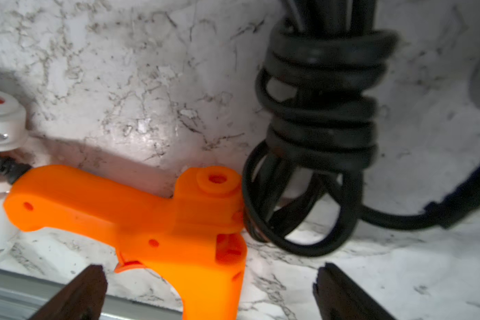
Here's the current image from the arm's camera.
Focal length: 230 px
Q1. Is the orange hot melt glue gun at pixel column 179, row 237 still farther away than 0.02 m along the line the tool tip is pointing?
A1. No

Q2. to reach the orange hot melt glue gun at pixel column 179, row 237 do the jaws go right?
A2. No

